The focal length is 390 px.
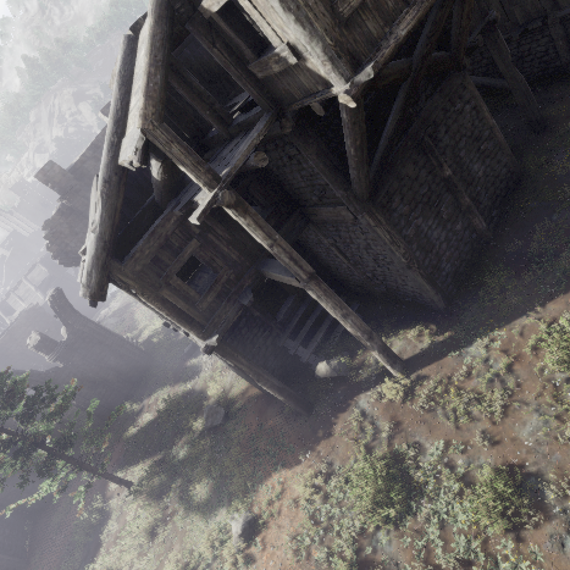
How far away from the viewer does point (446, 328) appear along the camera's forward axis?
10913mm

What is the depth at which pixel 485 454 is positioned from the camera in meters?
8.12

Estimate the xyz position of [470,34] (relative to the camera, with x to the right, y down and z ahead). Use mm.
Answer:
(5229, -7042, 10556)

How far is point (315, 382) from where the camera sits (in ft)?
43.5

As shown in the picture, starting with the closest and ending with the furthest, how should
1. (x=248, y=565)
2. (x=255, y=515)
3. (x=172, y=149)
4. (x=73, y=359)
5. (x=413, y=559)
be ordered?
(x=172, y=149), (x=413, y=559), (x=248, y=565), (x=255, y=515), (x=73, y=359)

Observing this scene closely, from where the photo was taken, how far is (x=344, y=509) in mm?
9687

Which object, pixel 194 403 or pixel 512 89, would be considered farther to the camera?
pixel 194 403

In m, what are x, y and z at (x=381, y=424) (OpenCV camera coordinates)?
(2.61, 3.74, 10.41)

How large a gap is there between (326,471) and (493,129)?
36.1 ft

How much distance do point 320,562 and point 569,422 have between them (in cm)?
640

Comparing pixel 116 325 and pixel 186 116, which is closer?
pixel 186 116

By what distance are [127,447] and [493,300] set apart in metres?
18.4

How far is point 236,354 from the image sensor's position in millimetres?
11204

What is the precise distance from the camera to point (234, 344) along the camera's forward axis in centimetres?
1363

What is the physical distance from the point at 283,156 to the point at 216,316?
4.58 meters

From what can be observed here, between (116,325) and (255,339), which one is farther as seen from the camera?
(116,325)

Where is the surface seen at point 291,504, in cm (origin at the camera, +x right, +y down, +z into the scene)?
(20, 615, 1105)

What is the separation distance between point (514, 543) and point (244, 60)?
10.2m

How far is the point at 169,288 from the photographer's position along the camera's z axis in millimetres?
10150

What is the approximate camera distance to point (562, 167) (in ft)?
36.6

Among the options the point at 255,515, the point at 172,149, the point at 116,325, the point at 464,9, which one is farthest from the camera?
the point at 116,325

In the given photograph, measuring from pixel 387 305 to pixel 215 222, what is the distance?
6.59 meters

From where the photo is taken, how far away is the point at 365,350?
12753mm
